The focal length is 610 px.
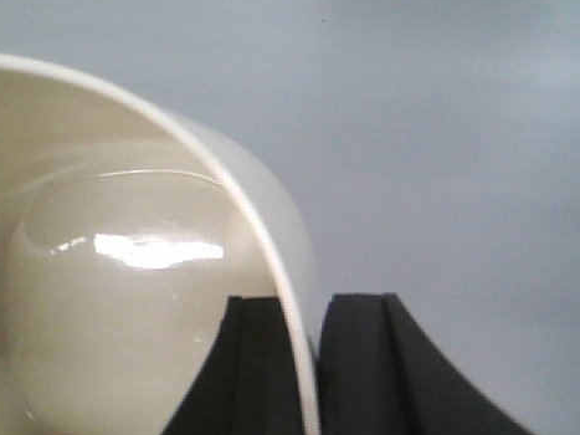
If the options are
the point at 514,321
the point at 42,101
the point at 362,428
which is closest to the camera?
the point at 362,428

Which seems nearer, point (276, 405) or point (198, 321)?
point (276, 405)

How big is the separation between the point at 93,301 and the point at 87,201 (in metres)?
0.028

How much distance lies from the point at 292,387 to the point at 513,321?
1158 millimetres

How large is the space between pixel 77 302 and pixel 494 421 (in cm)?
12.5

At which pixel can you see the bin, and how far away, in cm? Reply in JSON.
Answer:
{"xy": [102, 306], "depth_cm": 17.3}

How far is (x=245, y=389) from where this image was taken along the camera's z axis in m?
0.088

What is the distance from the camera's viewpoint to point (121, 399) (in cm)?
16.9

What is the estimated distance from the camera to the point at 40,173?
158 mm

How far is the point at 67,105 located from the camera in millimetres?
138

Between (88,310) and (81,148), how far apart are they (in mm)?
46

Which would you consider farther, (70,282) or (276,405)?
(70,282)

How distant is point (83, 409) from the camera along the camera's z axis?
170 mm

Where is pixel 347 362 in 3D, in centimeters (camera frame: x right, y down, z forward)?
(0.9, 2.2, 9.4)

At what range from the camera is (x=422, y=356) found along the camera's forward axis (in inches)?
3.65

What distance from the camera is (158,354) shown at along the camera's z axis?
0.561ft

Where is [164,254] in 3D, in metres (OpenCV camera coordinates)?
(-0.034, 0.010, 0.171)

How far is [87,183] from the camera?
6.45 inches
